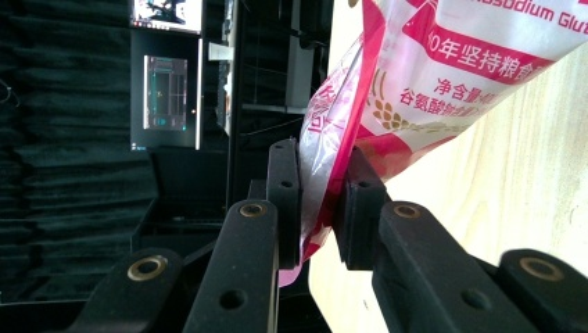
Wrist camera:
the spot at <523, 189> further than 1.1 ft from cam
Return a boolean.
false
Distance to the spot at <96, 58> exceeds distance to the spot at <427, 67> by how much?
5.8 ft more distance.
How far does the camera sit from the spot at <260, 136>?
Its depth is about 6.3 ft.
